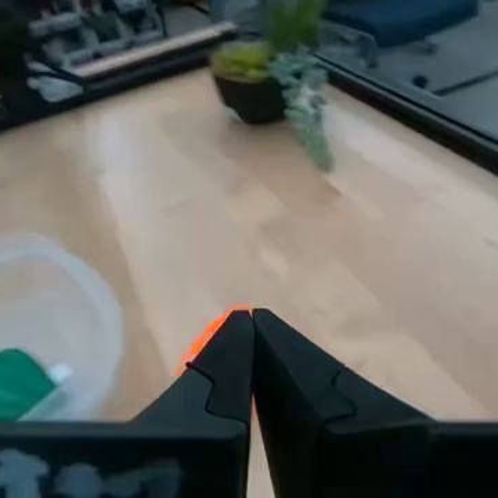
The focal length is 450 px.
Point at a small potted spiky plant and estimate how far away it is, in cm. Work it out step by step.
Location: (269, 76)
Edges: (218, 89), (323, 84)
Apparent size = sqrt((323 - 218)**2 + (89 - 84)**2) = 105 px
Real size ~ 10.8 cm
Depth = focal length * real size / apparent size = 450 * 10.8 / 105 = 46.3 cm
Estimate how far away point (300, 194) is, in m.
0.384
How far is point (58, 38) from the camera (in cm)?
203.7
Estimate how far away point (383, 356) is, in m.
0.256
